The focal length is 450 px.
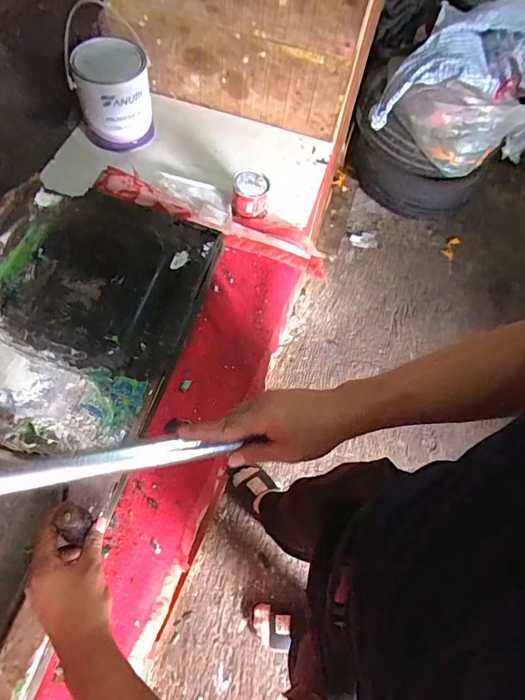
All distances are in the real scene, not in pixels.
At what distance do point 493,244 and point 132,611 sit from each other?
6.069ft

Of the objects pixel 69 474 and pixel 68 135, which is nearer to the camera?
pixel 69 474

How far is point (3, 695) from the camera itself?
0.454 meters

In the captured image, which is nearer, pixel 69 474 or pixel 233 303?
pixel 69 474

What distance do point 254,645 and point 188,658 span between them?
0.173m

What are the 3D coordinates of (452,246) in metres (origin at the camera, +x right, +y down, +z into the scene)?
(0.735, -0.397, 1.831)

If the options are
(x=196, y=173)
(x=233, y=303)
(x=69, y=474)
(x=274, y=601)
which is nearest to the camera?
(x=69, y=474)

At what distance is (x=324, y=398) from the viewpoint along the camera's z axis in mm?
434

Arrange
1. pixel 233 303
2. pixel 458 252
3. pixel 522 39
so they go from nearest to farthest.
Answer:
1. pixel 233 303
2. pixel 522 39
3. pixel 458 252

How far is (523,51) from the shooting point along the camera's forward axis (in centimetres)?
150.3

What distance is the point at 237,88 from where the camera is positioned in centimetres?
101.3

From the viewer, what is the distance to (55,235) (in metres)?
0.741

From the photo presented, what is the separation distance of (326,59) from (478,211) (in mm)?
1198

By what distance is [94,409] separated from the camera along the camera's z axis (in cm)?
62.3

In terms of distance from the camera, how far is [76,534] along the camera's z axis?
427 millimetres

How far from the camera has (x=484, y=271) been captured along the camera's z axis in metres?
1.807

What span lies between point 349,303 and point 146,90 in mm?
1005

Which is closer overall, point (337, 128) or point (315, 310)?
point (337, 128)

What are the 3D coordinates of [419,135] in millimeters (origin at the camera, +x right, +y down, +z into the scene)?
(534, -734, 1627)

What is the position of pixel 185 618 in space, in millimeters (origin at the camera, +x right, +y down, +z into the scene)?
(-205, 709, 1122)

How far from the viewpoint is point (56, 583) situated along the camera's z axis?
15.19 inches

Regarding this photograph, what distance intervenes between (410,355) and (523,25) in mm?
1086

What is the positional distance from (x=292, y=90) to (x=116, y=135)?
38.7 cm
